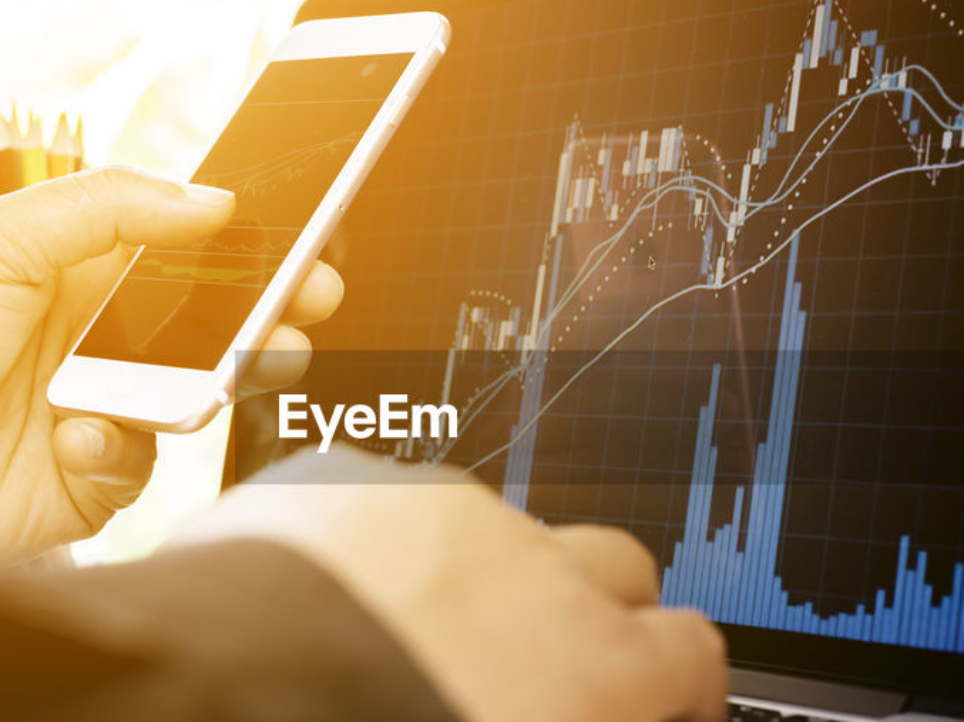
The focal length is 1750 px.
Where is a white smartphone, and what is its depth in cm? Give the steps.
Pixel: (266, 231)
Edges: (110, 417), (412, 12)
Apparent span = √((412 - 110)² + (417 - 12)²) = 505 px
Real span ≈ 13.9 cm
Depth = focal length × real span / apparent span = 1750 × 13.9 / 505 = 48.2 cm
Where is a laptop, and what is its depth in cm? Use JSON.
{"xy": [769, 329], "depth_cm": 41.5}
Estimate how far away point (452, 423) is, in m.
0.47
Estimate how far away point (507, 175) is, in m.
0.47
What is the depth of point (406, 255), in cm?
49.3
